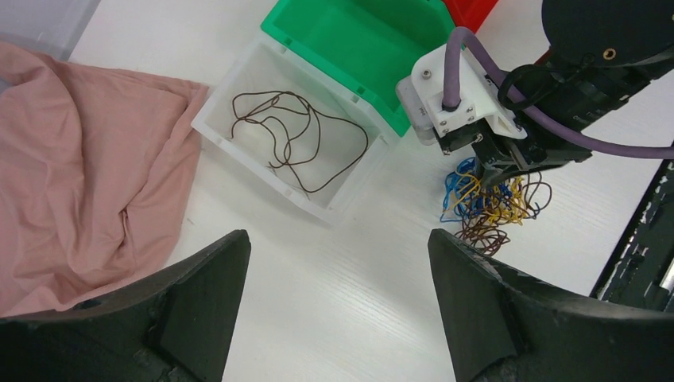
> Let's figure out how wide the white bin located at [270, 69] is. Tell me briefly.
Just about 118 mm.
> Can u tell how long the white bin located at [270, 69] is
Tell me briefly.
179 mm or so.
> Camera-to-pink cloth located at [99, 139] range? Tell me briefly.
That's 427 mm.
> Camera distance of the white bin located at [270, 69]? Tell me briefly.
It's 380 mm away.
